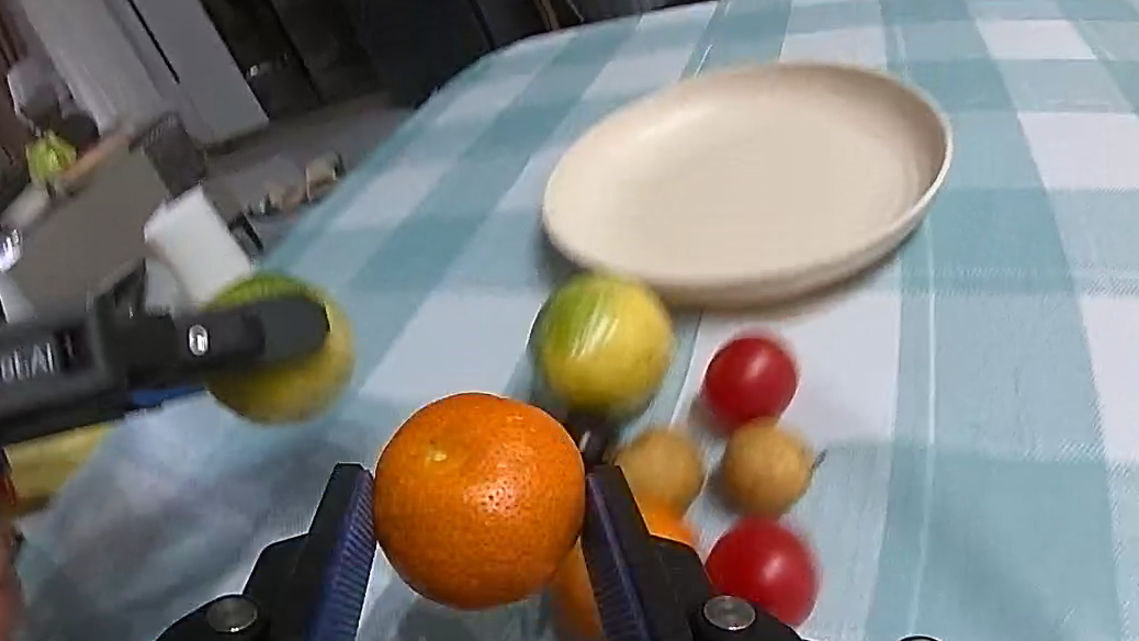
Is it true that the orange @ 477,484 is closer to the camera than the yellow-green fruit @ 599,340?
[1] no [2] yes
[2]
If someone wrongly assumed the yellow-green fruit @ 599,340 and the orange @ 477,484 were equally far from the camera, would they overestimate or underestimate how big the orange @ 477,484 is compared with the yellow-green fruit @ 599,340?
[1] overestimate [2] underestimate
[1]
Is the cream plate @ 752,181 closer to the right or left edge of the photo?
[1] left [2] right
[2]
